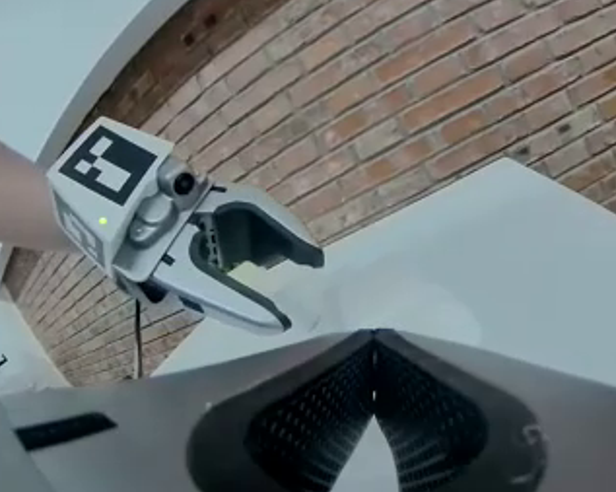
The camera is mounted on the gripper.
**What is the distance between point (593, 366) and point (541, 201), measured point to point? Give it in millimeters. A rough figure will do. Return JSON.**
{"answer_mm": 240}

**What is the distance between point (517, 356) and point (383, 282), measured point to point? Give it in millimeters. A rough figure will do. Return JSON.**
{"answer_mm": 225}

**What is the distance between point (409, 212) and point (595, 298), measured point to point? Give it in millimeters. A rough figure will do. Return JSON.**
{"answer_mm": 433}

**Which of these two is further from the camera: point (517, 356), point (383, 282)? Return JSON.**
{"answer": "point (383, 282)"}

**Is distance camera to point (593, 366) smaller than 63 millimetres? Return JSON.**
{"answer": false}

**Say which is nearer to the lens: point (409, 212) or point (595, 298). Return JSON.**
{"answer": "point (595, 298)"}

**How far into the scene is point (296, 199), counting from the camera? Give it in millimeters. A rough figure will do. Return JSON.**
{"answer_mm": 704}

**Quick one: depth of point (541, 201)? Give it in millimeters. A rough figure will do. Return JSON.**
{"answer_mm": 280}

